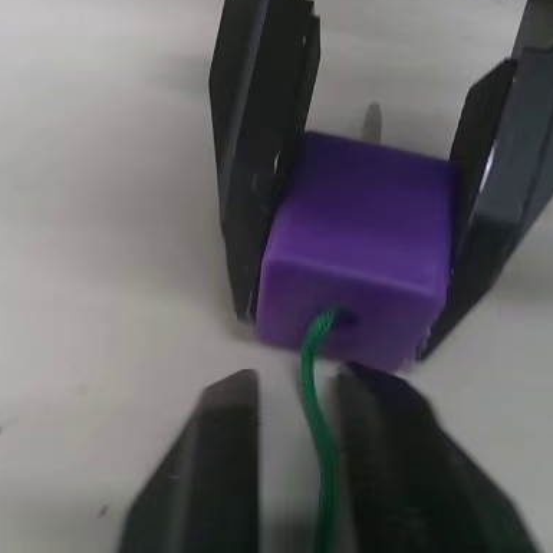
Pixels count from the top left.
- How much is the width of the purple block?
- 2.8 cm
